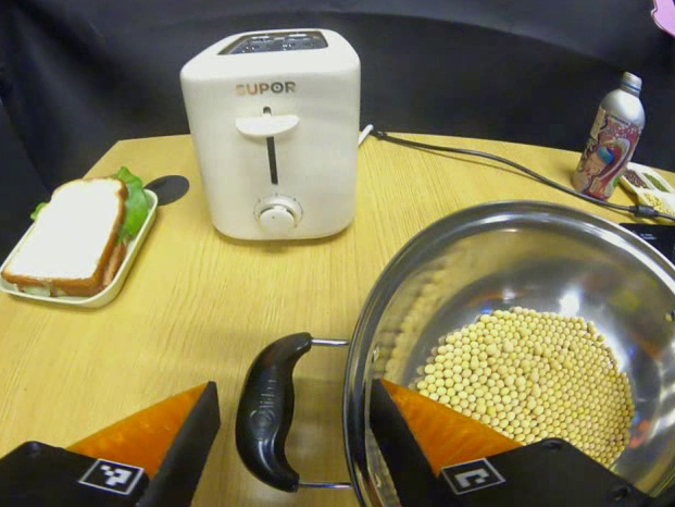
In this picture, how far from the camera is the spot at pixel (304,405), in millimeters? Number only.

178

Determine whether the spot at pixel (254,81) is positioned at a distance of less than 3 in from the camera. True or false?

false

